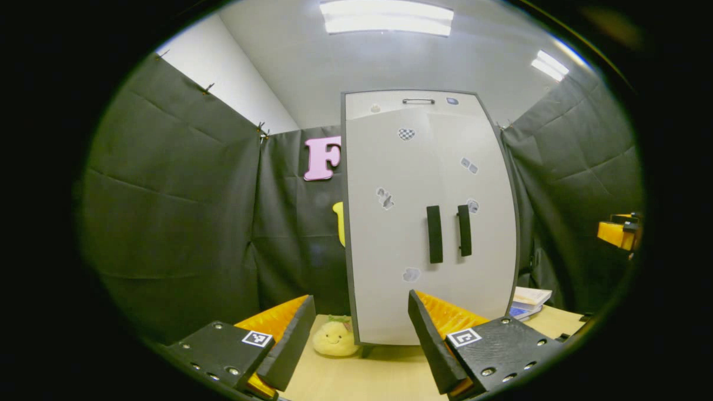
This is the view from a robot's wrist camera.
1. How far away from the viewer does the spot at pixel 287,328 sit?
80 mm.
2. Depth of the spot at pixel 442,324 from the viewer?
78 mm.
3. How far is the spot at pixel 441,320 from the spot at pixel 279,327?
97 mm.
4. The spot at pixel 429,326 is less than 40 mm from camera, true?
No.
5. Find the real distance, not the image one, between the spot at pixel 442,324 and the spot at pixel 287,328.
91 mm.
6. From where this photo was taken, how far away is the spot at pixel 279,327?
80 mm.
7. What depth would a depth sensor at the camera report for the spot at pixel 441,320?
84 mm.
